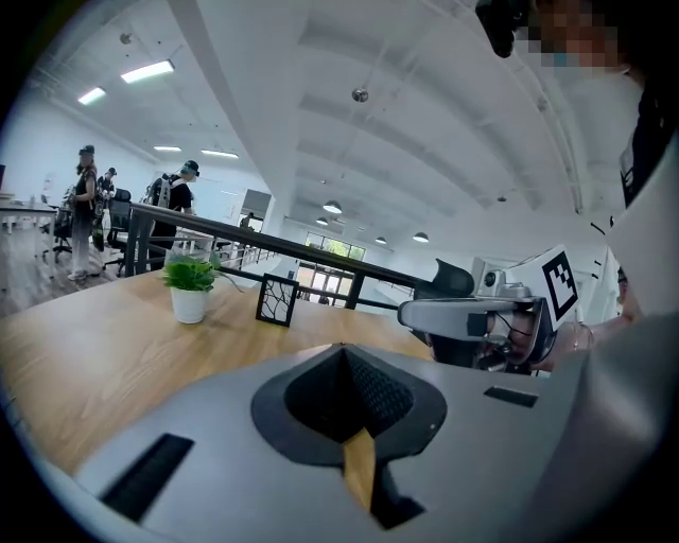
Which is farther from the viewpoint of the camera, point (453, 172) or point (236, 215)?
point (236, 215)

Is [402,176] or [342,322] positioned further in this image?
[402,176]

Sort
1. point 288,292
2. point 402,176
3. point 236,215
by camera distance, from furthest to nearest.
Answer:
point 236,215, point 402,176, point 288,292

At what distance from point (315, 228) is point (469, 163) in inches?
227.00

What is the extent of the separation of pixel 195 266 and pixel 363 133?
3.85 meters

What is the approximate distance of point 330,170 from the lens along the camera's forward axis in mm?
4107

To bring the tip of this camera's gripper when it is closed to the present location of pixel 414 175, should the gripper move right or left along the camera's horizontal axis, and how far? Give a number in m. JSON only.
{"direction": "right", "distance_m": 1.916}

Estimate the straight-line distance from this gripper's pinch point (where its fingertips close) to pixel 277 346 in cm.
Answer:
34.3

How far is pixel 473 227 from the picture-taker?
14.976ft

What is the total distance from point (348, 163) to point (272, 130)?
2.28m

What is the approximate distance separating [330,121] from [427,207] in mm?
3811

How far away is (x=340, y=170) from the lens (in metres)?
4.06

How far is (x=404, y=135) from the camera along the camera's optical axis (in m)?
2.56

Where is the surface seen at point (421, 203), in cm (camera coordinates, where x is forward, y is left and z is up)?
(454.3, -258.1, 205.2)

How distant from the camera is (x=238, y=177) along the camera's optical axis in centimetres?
402.0

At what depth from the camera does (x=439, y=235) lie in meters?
5.70

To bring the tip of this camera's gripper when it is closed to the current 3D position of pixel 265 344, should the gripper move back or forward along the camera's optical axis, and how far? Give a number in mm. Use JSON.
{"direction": "forward", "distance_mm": 253}

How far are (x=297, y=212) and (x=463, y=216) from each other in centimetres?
615.7

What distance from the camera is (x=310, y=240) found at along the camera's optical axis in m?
6.79

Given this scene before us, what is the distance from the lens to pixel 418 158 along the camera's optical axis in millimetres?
3041

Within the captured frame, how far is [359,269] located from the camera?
0.92m

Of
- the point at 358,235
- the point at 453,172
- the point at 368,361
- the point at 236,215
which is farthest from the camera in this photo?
the point at 358,235

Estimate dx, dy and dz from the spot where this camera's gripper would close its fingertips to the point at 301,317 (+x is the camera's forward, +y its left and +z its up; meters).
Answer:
(0.468, 0.151, -0.134)

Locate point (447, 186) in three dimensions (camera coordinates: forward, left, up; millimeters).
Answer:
(3540, -2863, 2190)

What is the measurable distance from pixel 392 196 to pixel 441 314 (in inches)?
209.77

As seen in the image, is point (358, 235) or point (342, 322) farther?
point (358, 235)

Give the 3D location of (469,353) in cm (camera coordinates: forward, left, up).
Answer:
(12.7, -13.4, -8.9)
